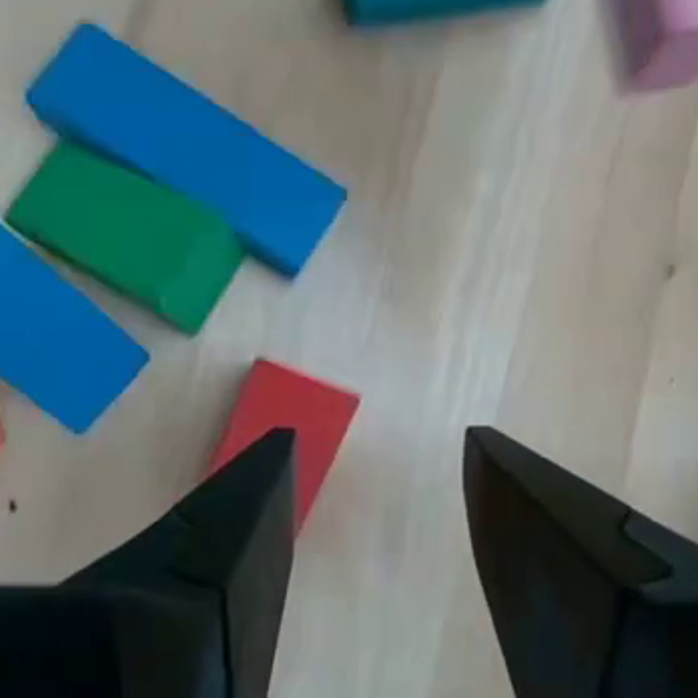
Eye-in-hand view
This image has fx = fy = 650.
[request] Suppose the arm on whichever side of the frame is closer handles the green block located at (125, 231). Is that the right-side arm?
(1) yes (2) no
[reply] 2
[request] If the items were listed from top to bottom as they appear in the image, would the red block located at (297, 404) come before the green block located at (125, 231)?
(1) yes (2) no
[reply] 2
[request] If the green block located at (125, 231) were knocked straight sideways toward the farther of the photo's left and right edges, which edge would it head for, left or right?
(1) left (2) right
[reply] 2
